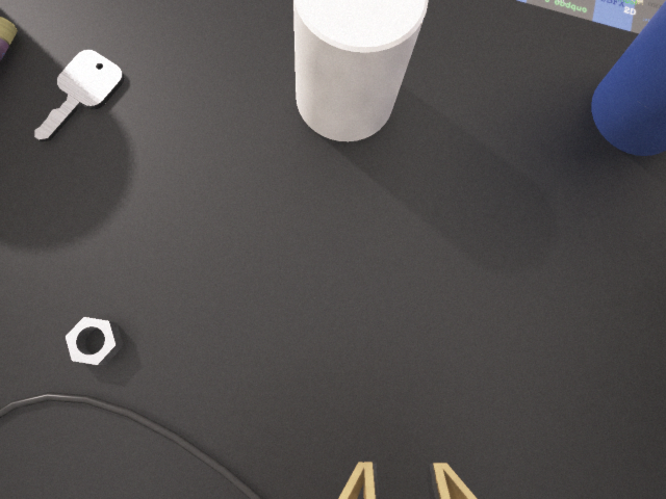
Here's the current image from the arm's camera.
<question>Could you tell me the side and height adjustment to line the gripper up with the key? Tell me briefly.</question>
<answer>Correction is 14.6 cm to the left and 5.4 cm up.</answer>
<question>How far left/right must the TCP travel to sit in line with the cylinder? Tell me briefly.</question>
<answer>1.1 cm to the left, roughly.</answer>
<question>Estimate the distance from the camera to the cylinder. Tell me briefly.</question>
<answer>Looks like 19.4 cm.</answer>
